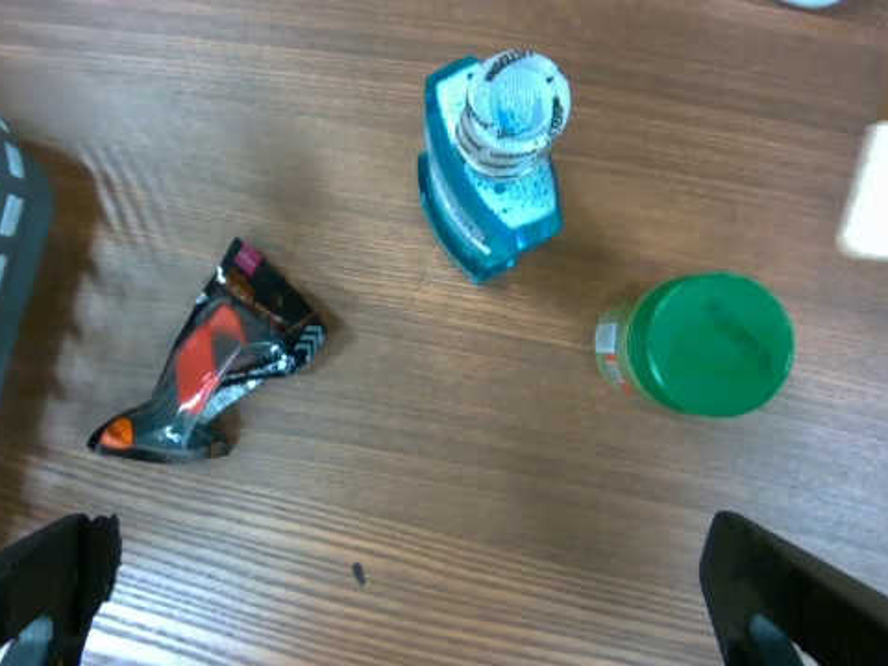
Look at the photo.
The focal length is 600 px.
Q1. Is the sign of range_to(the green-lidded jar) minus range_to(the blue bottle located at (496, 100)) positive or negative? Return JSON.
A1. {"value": "positive"}

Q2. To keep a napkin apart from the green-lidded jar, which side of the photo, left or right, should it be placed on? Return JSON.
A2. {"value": "left"}

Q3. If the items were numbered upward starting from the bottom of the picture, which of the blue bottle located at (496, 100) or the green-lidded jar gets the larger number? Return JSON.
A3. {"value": "the blue bottle"}

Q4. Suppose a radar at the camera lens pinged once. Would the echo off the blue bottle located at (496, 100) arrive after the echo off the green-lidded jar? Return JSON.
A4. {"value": "no"}

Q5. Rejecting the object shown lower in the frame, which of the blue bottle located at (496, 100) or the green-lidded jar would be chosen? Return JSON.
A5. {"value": "the blue bottle"}

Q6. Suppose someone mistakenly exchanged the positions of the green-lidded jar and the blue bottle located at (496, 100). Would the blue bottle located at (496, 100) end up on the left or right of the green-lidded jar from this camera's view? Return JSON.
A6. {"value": "right"}

